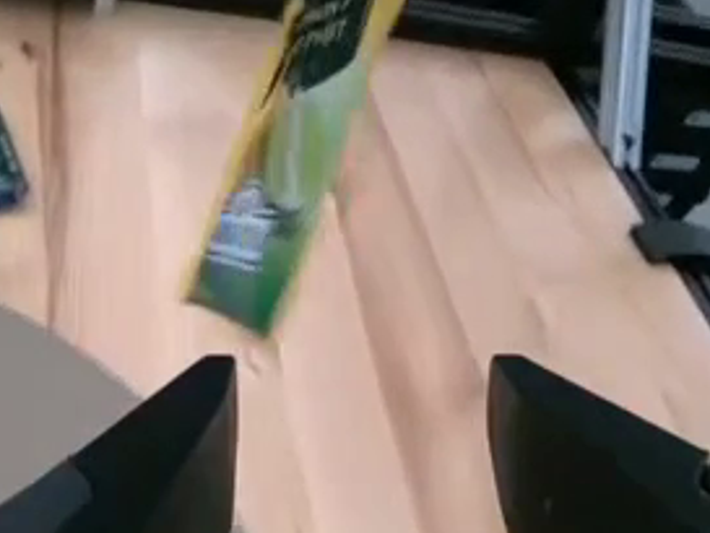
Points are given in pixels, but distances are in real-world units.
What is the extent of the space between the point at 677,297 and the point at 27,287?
12.97 inches

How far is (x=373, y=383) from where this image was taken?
353 mm

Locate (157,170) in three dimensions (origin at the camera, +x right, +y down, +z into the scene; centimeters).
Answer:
(-9.4, -4.6, 39.4)

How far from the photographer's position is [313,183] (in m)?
0.138

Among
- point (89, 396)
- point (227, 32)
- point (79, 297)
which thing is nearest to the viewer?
point (89, 396)

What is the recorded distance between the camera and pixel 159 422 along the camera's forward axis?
3.26 inches

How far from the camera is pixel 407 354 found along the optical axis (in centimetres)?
36.9

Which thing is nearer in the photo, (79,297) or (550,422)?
(550,422)

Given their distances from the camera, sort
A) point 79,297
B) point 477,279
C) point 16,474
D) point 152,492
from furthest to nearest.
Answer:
point 477,279
point 79,297
point 16,474
point 152,492

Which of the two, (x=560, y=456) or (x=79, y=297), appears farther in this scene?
(x=79, y=297)

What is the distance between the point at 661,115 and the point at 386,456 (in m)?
0.426

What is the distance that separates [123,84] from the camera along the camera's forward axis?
0.429m

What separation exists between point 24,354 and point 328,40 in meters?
0.209

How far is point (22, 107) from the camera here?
1.287ft

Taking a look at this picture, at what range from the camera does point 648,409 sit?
397 millimetres

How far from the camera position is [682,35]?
0.656 m

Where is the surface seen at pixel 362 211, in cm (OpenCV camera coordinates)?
(0.3, -2.8, 42.4)

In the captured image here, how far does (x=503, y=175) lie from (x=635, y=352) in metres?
0.125

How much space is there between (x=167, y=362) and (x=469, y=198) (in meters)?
0.204

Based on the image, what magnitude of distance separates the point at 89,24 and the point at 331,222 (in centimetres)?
18.2

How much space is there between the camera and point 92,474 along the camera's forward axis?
0.071 metres

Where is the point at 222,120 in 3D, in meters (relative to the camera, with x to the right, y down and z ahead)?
(-0.070, -0.076, 0.436)
